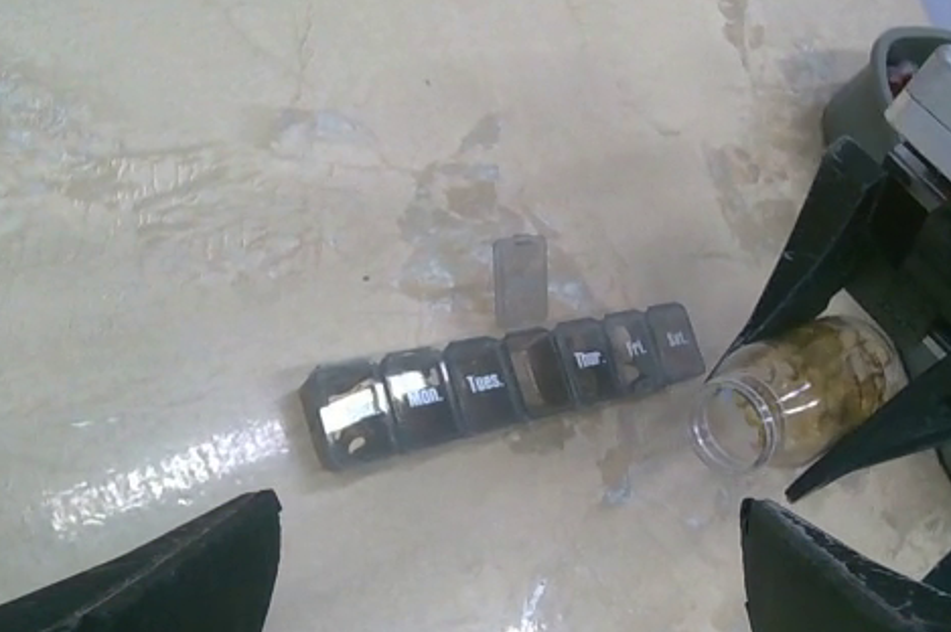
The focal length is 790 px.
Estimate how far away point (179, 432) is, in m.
0.28
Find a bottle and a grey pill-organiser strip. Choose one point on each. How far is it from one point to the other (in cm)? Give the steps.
Bottle: pixel (783, 398), depth ≈ 28.4 cm
Grey pill-organiser strip: pixel (408, 402), depth ≈ 30.5 cm
Difference in the image plane ≈ 13.8 cm
Depth difference = 30.5 - 28.4 = 2.1 cm
Total distance = √(difference in the image plane² + depth difference²) = √(13.8² + 2.1²) = 14.0 cm
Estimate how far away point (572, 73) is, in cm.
44.1
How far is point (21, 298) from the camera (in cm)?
26.5
